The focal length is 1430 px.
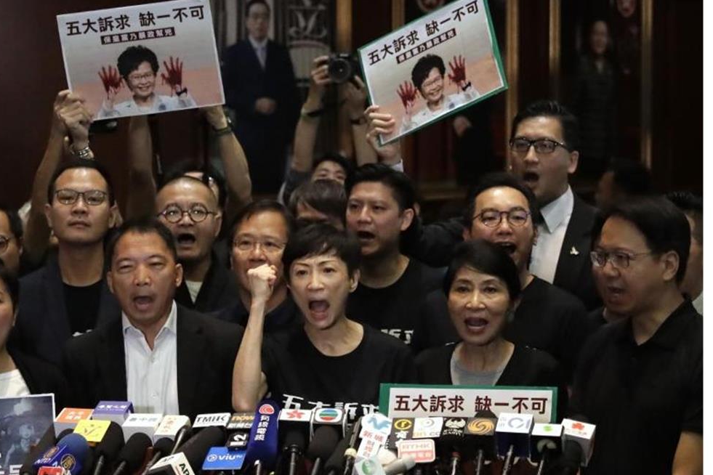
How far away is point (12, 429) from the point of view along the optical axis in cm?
335

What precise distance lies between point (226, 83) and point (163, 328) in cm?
310

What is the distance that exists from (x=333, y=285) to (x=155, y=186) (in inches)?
55.9

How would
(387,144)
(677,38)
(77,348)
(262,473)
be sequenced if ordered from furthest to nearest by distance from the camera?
1. (677,38)
2. (387,144)
3. (77,348)
4. (262,473)

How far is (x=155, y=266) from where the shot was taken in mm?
3682

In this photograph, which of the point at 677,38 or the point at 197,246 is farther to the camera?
the point at 677,38

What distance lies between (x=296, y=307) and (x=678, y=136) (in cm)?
413

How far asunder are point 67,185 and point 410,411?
1.41 m

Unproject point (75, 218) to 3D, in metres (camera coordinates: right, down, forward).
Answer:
(-0.80, -0.05, 4.07)

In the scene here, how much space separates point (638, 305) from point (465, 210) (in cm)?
88

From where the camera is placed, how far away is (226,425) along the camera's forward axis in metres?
3.15

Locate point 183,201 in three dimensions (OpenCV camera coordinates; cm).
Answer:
(-52, -11, 427)

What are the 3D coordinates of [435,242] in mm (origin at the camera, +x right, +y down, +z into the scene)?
(244, 15, 4414)

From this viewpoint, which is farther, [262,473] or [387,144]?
[387,144]

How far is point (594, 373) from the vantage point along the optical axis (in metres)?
3.32

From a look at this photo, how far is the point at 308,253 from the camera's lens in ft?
11.8

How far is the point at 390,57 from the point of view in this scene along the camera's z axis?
170 inches

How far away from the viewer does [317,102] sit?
4.88 metres

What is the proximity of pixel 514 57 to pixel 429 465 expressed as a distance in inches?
157

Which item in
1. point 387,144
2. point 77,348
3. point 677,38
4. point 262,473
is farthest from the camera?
point 677,38

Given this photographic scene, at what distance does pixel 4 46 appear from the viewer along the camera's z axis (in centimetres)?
657

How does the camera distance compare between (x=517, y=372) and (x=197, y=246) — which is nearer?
(x=517, y=372)

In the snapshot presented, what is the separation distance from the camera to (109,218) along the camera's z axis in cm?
417
